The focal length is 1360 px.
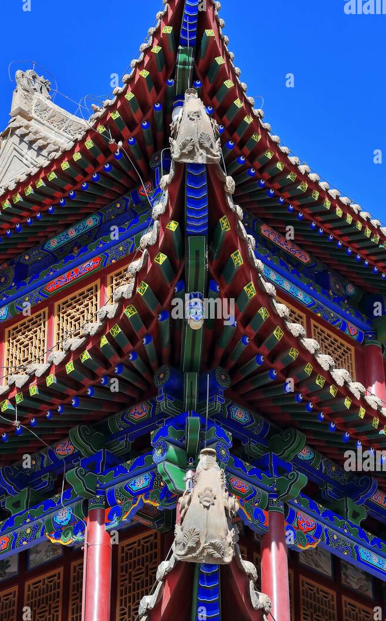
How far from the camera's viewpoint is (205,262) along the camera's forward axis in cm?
1314

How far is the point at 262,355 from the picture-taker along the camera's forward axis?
13591mm

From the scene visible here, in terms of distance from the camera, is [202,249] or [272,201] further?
[272,201]

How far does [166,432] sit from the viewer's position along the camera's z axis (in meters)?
13.6

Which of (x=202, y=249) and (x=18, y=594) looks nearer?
(x=202, y=249)

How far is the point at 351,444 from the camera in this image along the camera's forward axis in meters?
14.7

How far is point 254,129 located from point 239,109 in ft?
1.50

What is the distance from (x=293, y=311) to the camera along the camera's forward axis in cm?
1745

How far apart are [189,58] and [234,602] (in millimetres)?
6910

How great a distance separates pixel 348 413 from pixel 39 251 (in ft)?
19.3

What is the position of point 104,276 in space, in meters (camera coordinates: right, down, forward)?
(-1.11, -0.43, 17.10)

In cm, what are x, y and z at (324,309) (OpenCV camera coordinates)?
(175, -1, 1812)

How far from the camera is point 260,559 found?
1465cm

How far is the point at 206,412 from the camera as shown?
13740 mm

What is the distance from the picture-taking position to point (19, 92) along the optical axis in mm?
21387

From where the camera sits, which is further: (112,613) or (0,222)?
(0,222)

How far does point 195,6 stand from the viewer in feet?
50.4

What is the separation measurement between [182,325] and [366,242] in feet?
18.1

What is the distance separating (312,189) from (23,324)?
13.8 feet

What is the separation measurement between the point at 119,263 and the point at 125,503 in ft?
12.9

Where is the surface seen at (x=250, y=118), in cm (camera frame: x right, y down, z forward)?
(68, -229, 1620)
